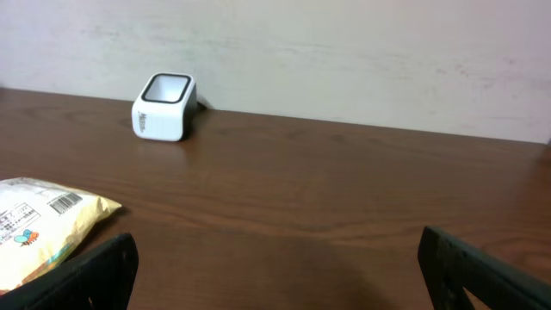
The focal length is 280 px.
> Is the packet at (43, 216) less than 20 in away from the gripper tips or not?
Yes.
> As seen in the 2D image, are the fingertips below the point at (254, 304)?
No.
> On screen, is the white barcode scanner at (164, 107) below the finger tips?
No.
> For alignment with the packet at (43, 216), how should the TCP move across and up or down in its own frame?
Left by 8.5 in, down by 3.5 in.
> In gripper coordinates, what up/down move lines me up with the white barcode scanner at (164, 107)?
Down by 1.8 in.
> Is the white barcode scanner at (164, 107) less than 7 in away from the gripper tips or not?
No.
